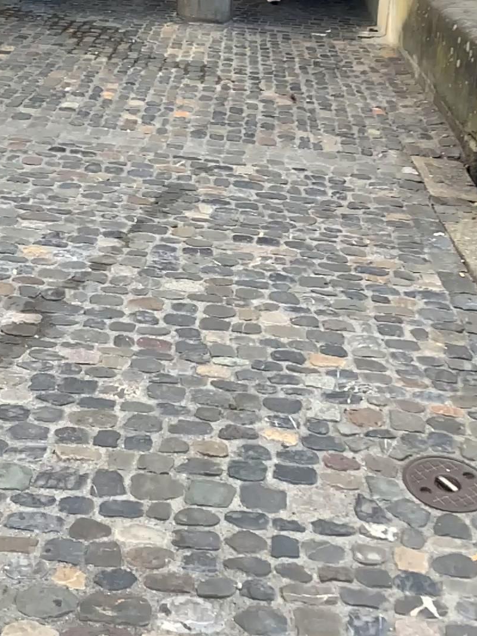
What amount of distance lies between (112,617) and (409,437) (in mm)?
1031

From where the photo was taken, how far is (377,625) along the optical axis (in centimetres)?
203

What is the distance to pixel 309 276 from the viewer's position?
3.52 metres

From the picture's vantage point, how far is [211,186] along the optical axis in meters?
4.26

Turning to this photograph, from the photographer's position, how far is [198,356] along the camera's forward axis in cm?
292

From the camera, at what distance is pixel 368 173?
4.64 metres

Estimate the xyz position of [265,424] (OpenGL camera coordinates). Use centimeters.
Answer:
(7, -29, -264)

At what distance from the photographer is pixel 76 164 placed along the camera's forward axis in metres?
4.33

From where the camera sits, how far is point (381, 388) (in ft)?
9.45

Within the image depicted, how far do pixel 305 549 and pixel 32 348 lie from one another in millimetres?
1092

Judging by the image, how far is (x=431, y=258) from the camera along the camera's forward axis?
3.79 meters

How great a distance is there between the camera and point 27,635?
1.92 meters

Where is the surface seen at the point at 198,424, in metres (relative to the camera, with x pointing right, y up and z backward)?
(-0.11, -0.28, -2.60)

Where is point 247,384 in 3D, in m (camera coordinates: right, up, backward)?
(0.03, -0.19, -2.82)
